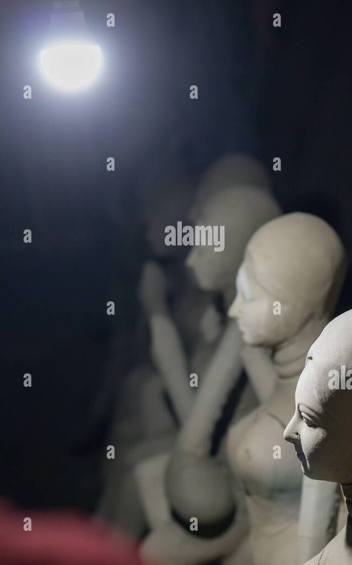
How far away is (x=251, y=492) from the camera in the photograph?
2.48 meters

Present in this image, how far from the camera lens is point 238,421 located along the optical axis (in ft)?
8.17

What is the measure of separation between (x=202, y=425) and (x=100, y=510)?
419 mm

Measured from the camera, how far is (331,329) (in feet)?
6.60

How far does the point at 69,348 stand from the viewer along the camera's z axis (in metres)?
2.56

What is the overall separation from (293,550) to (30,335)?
3.42 feet

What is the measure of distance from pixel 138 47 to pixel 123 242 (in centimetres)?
62

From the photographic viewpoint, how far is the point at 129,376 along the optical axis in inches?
99.9

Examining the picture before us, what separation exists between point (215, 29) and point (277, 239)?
704mm

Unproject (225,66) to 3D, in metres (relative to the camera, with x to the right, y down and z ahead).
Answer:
(0.16, -0.69, 2.54)

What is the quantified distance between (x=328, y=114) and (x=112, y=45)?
2.36 ft

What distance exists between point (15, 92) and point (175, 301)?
0.84m

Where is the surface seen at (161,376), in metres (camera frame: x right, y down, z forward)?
(-0.05, 0.29, 2.53)

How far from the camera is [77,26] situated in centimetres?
254

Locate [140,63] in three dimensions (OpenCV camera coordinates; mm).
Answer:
(-113, -695, 2545)

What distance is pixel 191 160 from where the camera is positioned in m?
2.52

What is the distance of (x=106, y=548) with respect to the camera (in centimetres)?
254

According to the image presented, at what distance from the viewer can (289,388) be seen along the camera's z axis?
2466mm
